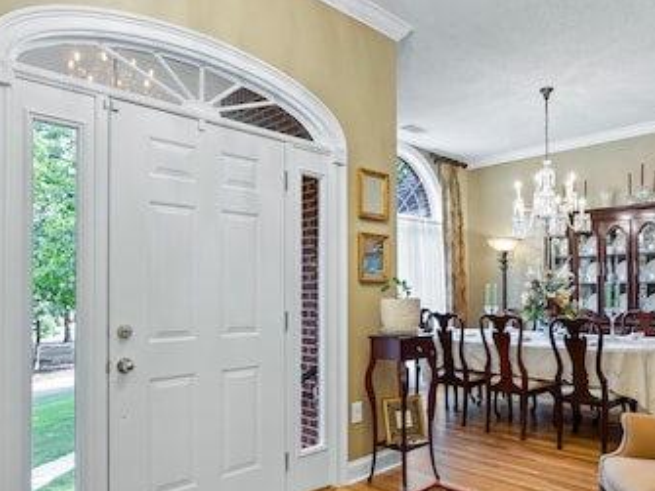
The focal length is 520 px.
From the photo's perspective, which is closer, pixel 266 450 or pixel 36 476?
pixel 36 476

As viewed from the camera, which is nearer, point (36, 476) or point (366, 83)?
point (36, 476)

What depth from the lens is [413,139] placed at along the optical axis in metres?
6.41

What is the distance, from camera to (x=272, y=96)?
10.1ft

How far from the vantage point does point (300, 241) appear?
10.2ft

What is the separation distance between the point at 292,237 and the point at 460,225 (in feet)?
14.5

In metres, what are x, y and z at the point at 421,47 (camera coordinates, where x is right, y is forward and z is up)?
(0.73, 4.03, 1.47)

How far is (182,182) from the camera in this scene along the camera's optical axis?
2648 millimetres

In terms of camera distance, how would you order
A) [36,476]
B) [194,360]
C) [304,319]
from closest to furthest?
[36,476]
[194,360]
[304,319]

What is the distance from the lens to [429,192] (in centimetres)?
689

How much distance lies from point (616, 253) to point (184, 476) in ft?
16.3

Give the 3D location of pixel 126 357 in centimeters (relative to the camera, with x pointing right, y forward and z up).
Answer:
(-88, 242, -51)

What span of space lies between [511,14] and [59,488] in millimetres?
3648

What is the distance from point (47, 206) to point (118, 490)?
4.08ft

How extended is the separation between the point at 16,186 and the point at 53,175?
6.7 inches

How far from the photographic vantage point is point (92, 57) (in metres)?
2.49

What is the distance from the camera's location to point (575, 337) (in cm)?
364

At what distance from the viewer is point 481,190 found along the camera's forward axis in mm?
7131

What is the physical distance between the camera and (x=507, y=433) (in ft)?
13.5

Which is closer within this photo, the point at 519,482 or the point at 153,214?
the point at 153,214

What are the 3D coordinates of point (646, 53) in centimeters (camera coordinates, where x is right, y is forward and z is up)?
(247, 392, 147)

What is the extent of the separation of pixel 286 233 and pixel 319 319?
557 mm

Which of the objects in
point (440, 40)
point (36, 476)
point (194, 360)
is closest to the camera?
point (36, 476)
